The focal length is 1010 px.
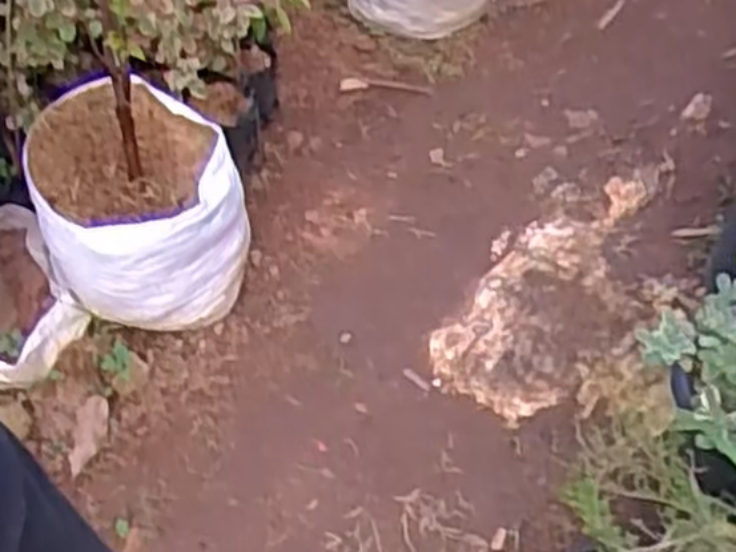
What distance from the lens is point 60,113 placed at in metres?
1.813

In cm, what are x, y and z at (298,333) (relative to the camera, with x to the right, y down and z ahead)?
(-13.3, 11.0, 193.2)

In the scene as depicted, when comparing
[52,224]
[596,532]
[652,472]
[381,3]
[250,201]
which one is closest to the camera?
[596,532]

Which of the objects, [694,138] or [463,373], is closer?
[463,373]

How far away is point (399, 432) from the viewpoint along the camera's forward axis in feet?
5.929

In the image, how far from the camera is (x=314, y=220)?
83.02 inches

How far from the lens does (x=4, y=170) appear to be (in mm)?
1951

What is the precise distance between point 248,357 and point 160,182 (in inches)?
14.52

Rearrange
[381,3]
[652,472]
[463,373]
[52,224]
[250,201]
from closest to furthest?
1. [652,472]
2. [52,224]
3. [463,373]
4. [250,201]
5. [381,3]

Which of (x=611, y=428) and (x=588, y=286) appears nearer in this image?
(x=611, y=428)

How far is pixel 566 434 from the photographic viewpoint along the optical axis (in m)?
1.790

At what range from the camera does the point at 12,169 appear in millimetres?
1941

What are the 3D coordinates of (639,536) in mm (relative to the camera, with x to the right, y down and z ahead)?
(339, 326, 1283)

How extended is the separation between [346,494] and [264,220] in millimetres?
636

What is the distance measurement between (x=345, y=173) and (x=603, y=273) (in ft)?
1.935

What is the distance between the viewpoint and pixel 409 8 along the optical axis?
8.050ft

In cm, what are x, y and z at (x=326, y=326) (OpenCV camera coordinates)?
(-8.0, 9.7, 193.7)

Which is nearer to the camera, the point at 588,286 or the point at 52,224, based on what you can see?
the point at 52,224

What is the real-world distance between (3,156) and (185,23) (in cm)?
44.8

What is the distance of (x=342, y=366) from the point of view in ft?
6.209

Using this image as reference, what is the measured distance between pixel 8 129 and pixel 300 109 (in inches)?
29.26

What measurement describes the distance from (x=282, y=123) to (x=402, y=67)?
0.398 metres

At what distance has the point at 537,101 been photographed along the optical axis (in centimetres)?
239.2
